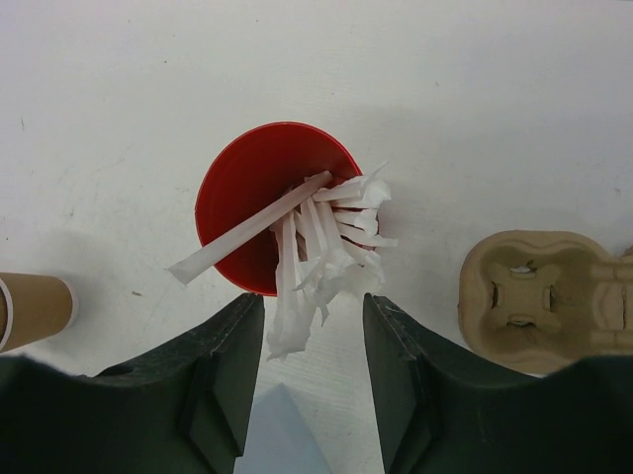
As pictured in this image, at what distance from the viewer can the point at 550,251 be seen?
0.283 meters

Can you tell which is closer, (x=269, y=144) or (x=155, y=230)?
(x=269, y=144)

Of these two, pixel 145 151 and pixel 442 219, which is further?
pixel 145 151

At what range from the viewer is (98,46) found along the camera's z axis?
44.6 cm

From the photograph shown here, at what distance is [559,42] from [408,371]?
0.385 metres

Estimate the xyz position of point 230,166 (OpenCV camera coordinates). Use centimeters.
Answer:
(-5.5, -4.6, 25.8)

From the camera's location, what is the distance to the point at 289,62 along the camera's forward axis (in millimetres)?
396

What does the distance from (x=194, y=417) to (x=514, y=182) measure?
0.351 metres

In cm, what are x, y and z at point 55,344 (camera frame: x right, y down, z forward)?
(-29.2, 12.3, 43.5)

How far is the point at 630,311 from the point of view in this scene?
269 mm

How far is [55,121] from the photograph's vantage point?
0.452m

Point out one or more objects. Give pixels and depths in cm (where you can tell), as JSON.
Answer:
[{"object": "red cup", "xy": [246, 202], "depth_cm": 28.9}, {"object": "white stirrers", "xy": [321, 247]}]

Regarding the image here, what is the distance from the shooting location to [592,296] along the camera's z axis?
0.912ft

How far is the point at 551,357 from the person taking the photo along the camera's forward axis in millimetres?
279

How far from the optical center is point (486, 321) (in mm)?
313

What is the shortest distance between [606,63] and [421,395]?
1.292 feet

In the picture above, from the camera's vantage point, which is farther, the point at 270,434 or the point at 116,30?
the point at 116,30

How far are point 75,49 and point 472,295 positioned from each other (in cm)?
50.5
